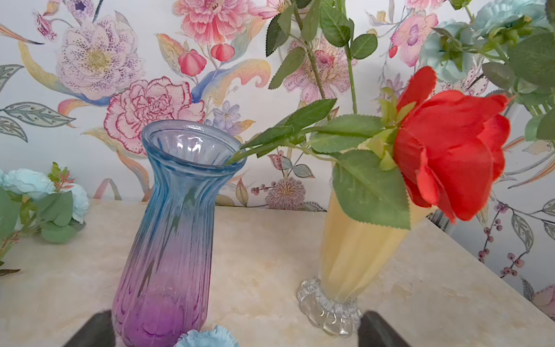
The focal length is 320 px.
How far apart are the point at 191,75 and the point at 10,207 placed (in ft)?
0.97

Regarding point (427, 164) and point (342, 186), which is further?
point (342, 186)

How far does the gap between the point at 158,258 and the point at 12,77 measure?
342 mm

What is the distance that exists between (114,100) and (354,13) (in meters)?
0.43

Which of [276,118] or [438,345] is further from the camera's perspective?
[276,118]

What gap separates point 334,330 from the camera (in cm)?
45.7

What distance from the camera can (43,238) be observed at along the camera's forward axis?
41.7 cm

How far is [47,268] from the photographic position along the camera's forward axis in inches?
14.94

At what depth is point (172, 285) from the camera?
310 mm

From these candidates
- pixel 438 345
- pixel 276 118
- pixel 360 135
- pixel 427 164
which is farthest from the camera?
pixel 276 118

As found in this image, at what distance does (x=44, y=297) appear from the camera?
34.8 centimetres

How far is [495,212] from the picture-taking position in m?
0.83

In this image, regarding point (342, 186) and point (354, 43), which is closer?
point (342, 186)

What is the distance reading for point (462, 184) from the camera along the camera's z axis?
190mm

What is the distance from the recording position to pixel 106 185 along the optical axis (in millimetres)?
523

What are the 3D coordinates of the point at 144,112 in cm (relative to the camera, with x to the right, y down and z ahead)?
(-21.7, -9.4, 49.4)

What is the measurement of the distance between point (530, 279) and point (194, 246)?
77.1 centimetres

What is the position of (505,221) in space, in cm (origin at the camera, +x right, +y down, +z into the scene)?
(50.7, 9.6, 80.7)

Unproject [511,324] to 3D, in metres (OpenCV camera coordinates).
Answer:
(0.378, 0.229, 0.601)

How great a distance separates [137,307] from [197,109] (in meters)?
0.31

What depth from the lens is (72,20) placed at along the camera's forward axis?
400 mm

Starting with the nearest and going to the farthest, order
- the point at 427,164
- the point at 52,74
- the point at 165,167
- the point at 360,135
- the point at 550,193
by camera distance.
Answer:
the point at 427,164 < the point at 360,135 < the point at 165,167 < the point at 52,74 < the point at 550,193

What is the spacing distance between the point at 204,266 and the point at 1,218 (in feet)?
0.78
